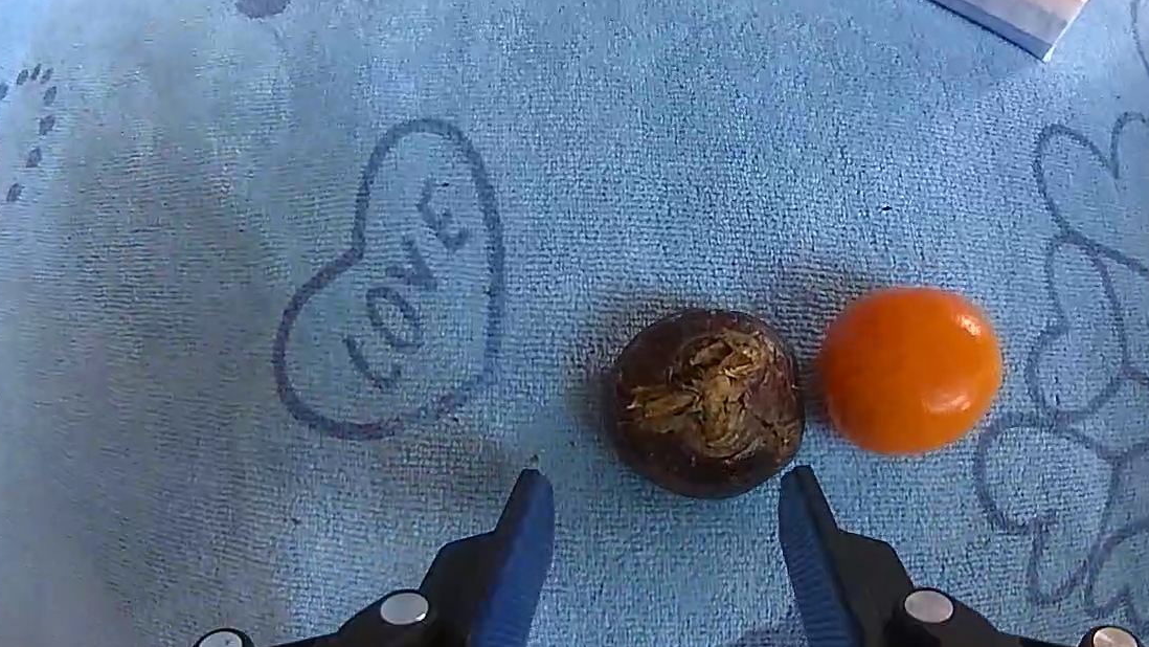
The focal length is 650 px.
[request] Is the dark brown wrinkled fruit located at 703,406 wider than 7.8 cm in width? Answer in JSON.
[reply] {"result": false}
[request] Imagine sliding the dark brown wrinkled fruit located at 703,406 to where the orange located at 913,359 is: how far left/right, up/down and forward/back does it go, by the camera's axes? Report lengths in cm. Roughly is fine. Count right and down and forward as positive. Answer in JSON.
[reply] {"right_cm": 4, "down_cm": -1, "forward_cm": 0}
